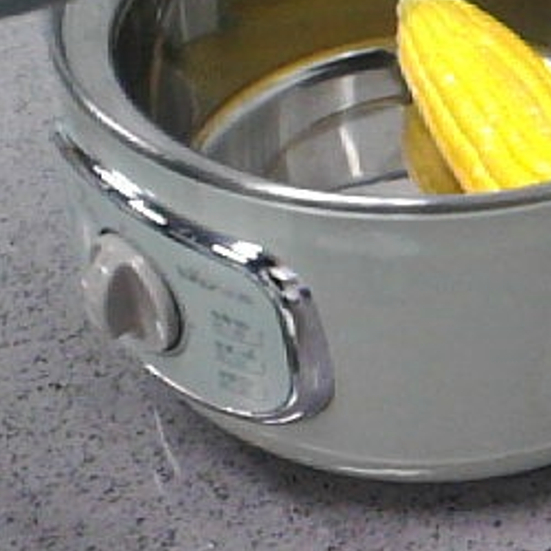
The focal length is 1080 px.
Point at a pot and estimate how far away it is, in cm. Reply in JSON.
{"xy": [362, 322], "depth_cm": 29.7}
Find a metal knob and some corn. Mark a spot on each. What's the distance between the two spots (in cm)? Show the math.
Metal knob: at (131, 300), depth ≈ 32.6 cm
Corn: at (503, 117), depth ≈ 36.3 cm
Difference across the image ≈ 13.3 cm
Depth difference = 36.3 - 32.6 = 3.7 cm
Straight-line distance = √(difference across the image² + depth difference²) = √(13.3² + 3.7²) = 13.8 cm
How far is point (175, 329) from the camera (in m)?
0.325
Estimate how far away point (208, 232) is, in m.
0.296
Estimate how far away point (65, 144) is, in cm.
33.4
